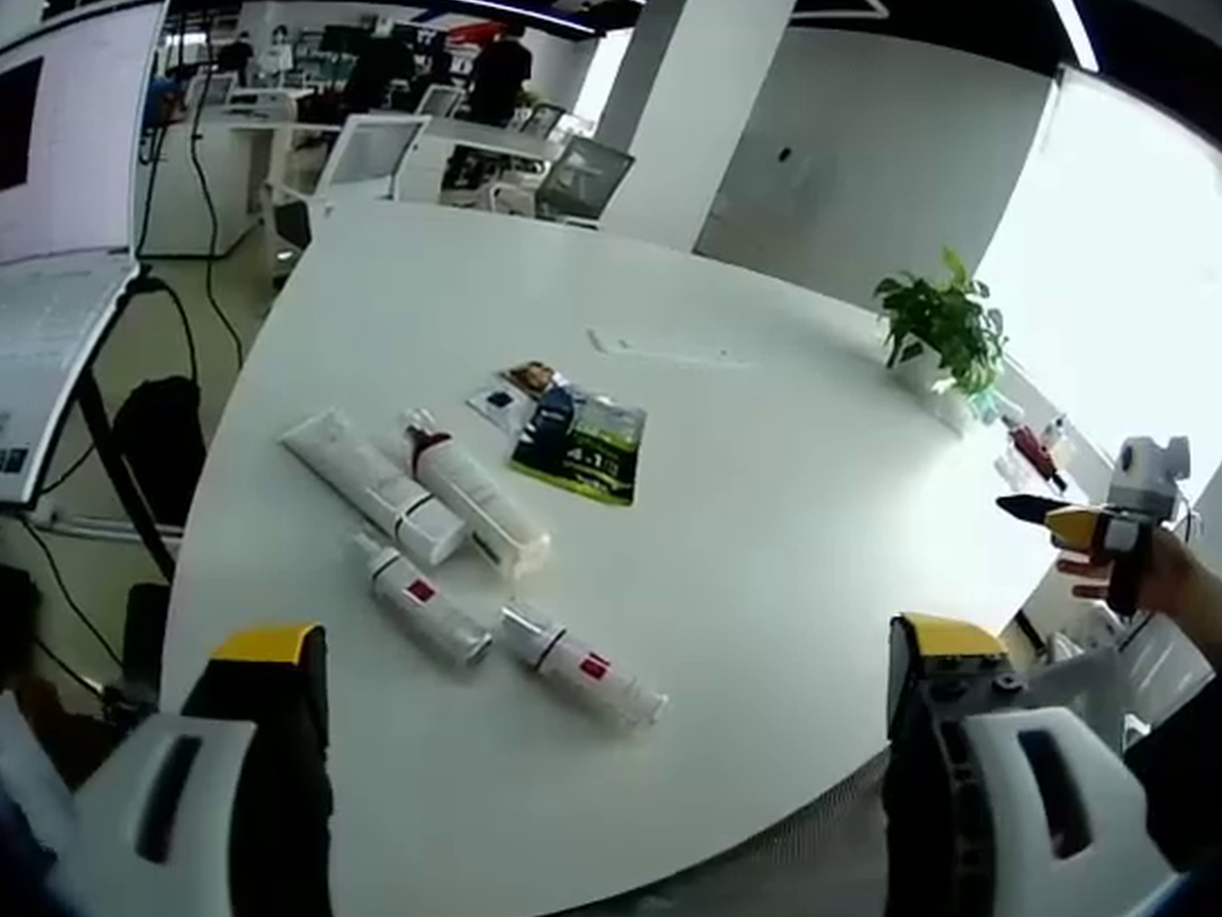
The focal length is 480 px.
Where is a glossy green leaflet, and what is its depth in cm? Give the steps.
Pixel: (577, 448)
Edge pixels: (529, 422), (635, 460)
Apparent size = √((635 - 529)² + (460 - 422)²) = 113 px
Actual size ≈ 11.4 cm
Depth = focal length × actual size / apparent size = 480 × 11.4 / 113 = 48.4 cm
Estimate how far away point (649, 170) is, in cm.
272.3
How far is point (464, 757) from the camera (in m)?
0.21
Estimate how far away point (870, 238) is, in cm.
252.3
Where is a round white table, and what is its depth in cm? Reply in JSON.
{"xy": [830, 522], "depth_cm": 49.9}
